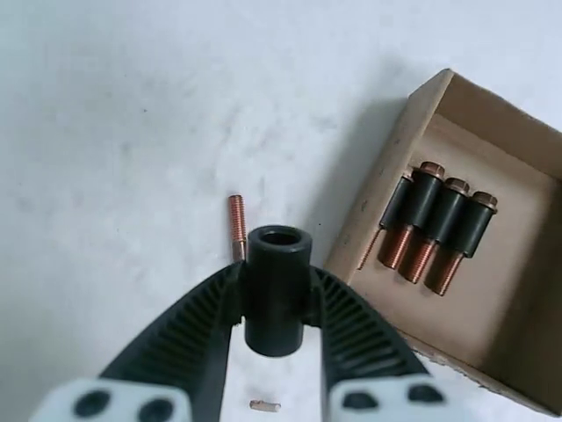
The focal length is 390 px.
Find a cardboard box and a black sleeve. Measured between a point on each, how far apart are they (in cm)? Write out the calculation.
Cardboard box: pixel (518, 168), depth ≈ 28.1 cm
Black sleeve: pixel (277, 304), depth ≈ 12.1 cm
Difference across the image ≈ 17.5 cm
Depth difference = 28.1 - 12.1 = 16.0 cm
Straight-line distance = √(difference across the image² + depth difference²) = √(17.5² + 16.0²) = 23.7 cm
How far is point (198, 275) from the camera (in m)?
0.25
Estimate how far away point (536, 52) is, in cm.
28.7
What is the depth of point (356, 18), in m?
0.27
